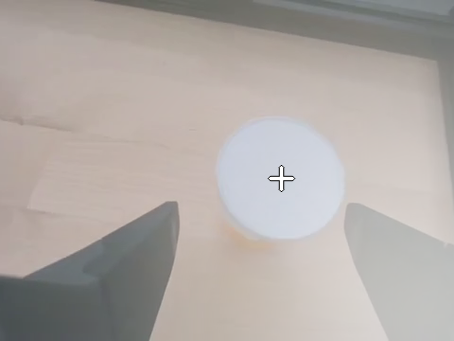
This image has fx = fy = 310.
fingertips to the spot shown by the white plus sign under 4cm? Yep.
